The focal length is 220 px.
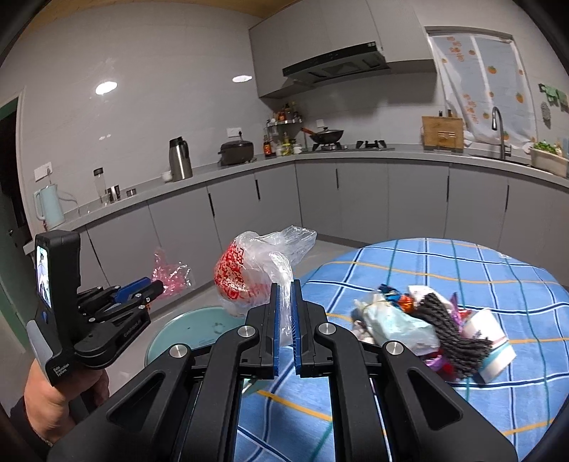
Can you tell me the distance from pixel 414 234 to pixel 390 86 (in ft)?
4.29

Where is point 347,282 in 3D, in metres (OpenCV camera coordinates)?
(0.121, 0.091, 0.386)

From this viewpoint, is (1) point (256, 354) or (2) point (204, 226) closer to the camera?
(1) point (256, 354)

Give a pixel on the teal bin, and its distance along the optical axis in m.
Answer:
(192,331), 0.394 m

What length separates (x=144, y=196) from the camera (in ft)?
3.31

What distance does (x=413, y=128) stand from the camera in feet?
4.83

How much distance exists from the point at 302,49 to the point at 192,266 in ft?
6.75

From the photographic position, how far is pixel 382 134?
169.1cm

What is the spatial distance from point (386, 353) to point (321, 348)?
25 millimetres

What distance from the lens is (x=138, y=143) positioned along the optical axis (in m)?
1.35

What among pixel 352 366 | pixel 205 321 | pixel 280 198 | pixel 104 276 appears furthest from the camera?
pixel 280 198

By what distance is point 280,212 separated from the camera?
1804mm

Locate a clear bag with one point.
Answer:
[256,274]

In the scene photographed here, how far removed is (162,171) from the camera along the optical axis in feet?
5.13

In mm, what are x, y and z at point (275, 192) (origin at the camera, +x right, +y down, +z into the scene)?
(-46, -325, 1727)

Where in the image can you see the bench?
(480,270)

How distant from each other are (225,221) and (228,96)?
52.32 inches

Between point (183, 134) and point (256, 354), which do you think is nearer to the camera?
point (256, 354)

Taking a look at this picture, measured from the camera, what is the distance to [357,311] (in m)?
0.32

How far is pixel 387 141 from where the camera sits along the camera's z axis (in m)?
1.69
